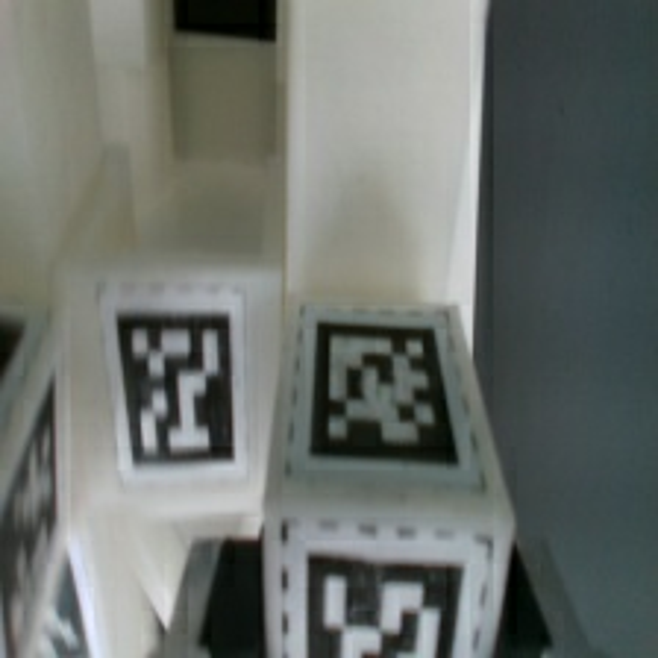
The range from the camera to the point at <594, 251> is 216 millimetres.
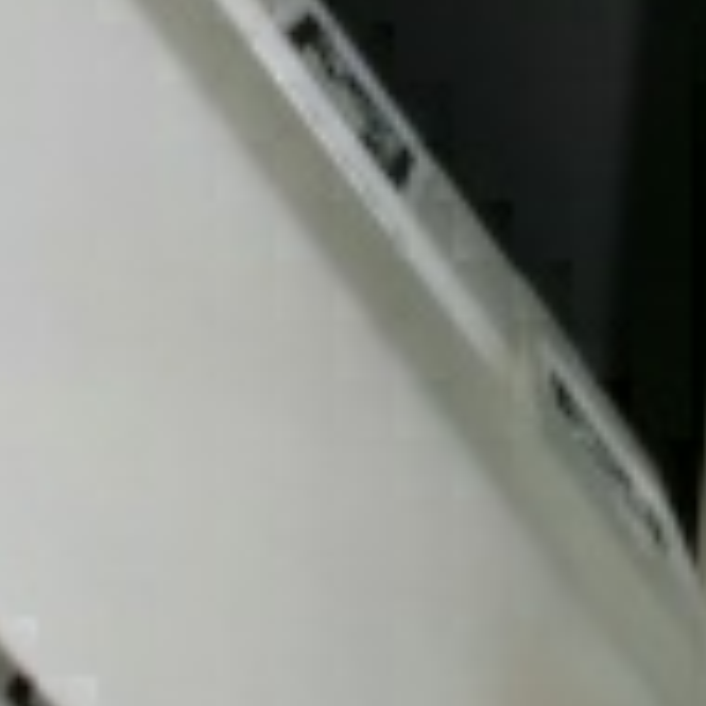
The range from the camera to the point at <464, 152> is 188 millimetres.
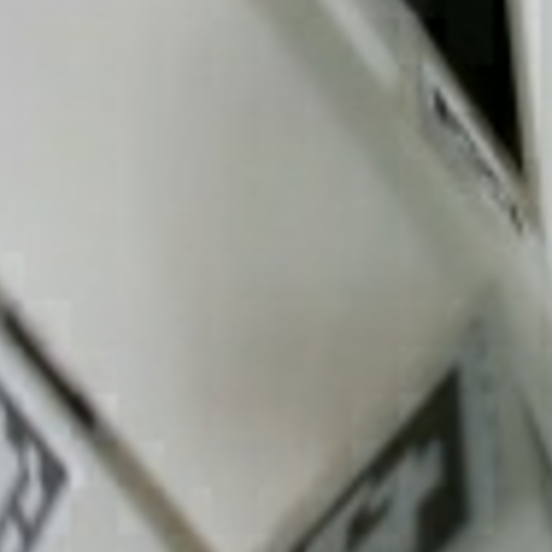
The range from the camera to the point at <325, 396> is 100 millimetres.
